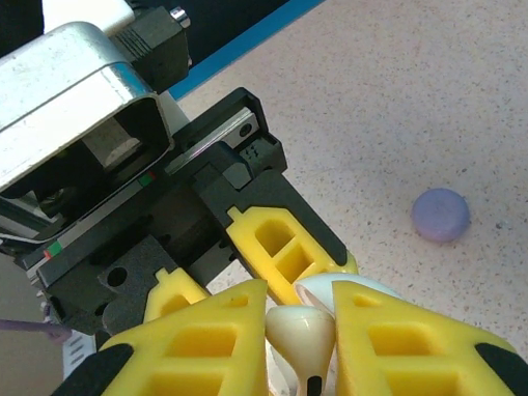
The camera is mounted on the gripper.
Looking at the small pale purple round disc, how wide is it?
Approximately 0.048 m.
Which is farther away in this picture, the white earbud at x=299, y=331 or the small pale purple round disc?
The small pale purple round disc.
